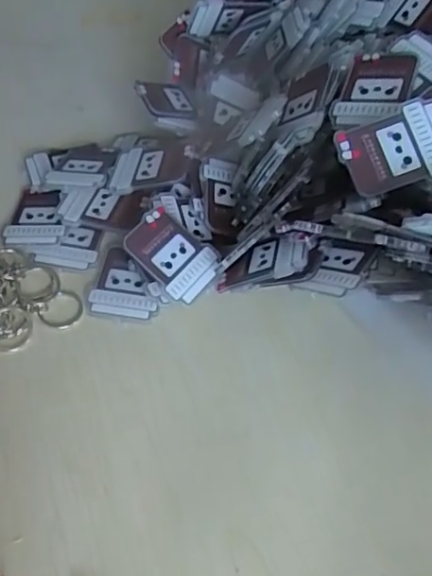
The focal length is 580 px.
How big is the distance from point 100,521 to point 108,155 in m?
0.228

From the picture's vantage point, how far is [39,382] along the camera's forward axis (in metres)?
0.293

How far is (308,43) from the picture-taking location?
36.5cm

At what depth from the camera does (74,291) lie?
33.3 centimetres

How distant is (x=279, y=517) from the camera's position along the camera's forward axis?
0.865 feet

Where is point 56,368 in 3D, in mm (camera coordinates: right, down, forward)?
(-84, 42, 300)

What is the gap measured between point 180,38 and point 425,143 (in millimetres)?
189

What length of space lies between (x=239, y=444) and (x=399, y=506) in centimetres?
7.5

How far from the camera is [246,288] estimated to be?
12.68 inches

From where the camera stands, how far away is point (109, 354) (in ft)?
1.013

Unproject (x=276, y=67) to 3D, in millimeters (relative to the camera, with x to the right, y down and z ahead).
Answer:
(39, -143, 374)

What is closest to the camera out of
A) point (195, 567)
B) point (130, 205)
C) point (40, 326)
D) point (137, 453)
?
point (195, 567)

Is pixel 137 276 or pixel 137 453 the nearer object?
pixel 137 453

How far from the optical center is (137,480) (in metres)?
0.268

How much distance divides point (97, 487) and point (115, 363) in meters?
0.065

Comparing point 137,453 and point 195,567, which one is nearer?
point 195,567

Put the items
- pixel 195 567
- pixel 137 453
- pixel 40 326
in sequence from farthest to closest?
pixel 40 326 > pixel 137 453 > pixel 195 567

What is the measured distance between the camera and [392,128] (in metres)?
0.294

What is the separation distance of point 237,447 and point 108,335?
9.1 cm

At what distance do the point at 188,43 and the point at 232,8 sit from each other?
38mm

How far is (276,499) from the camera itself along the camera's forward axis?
0.882 ft

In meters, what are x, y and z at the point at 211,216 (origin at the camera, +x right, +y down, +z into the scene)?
(-0.003, -0.043, 0.342)

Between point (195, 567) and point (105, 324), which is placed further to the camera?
point (105, 324)
